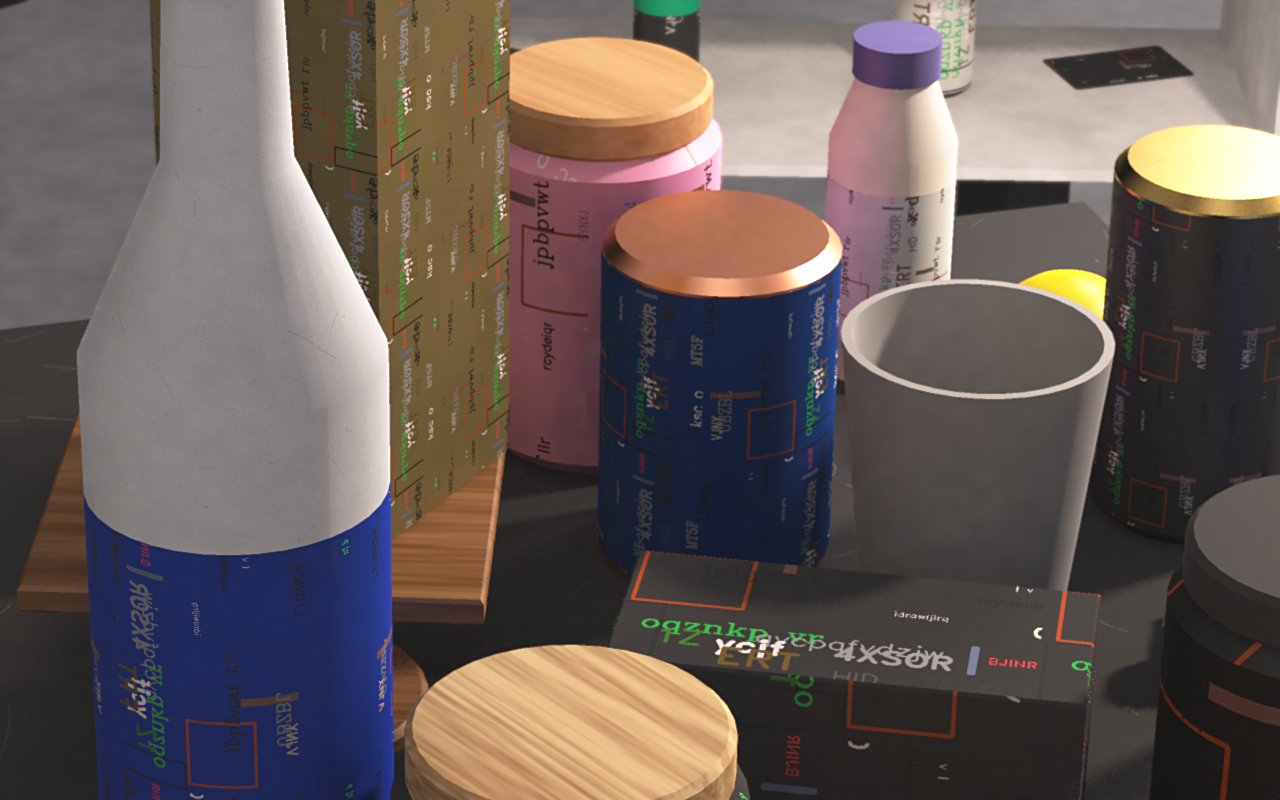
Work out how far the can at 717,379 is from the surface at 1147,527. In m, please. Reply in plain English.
It comes to 0.16 metres.

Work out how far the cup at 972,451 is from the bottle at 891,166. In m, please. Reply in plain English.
It comes to 0.23 metres.

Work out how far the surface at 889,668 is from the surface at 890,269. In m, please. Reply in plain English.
It comes to 0.31 metres.

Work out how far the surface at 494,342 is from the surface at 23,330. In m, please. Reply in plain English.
It comes to 0.32 metres.

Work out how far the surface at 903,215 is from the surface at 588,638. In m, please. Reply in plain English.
It comes to 0.21 metres.

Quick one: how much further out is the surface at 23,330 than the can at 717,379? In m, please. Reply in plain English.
The surface at 23,330 sits 0.20 metres further back.

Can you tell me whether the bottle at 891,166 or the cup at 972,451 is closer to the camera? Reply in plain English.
The cup is closer.

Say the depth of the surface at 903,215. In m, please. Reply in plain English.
It's 1.36 metres away.

